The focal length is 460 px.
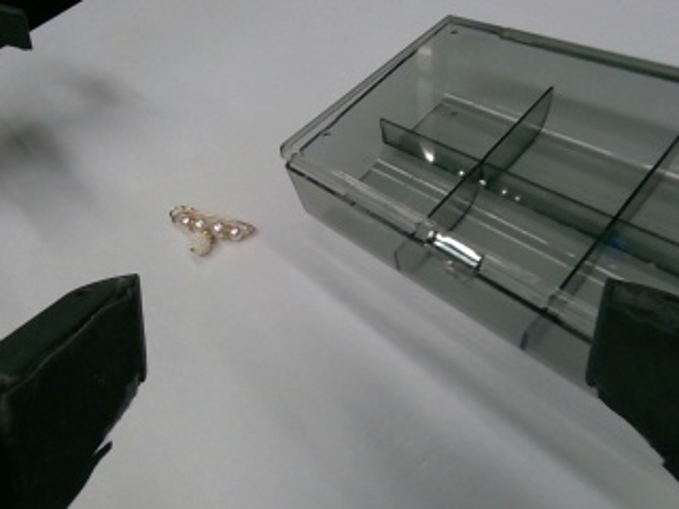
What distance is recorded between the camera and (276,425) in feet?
0.608

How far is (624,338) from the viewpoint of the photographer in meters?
0.079

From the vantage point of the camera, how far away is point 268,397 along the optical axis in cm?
19.3

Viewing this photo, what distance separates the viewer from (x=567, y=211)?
216 mm

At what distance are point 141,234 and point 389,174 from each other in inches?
5.81

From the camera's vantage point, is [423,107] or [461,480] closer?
[461,480]

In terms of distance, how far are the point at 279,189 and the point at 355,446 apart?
0.146 meters

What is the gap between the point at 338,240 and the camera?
233 mm

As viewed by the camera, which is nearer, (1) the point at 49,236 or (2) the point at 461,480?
(2) the point at 461,480

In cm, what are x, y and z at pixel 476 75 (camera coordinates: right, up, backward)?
(7.2, 9.5, -24.7)

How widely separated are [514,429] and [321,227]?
0.127 metres

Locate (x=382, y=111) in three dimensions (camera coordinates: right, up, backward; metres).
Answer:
(0.022, 0.074, -0.241)

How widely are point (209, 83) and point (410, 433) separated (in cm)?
28.9

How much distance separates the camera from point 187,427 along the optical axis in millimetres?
192

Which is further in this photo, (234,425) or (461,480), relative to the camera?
(234,425)

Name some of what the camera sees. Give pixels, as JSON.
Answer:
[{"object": "smoky clear plastic box", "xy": [548, 181]}]

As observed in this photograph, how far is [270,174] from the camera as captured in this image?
272 mm

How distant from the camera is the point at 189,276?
0.240 metres
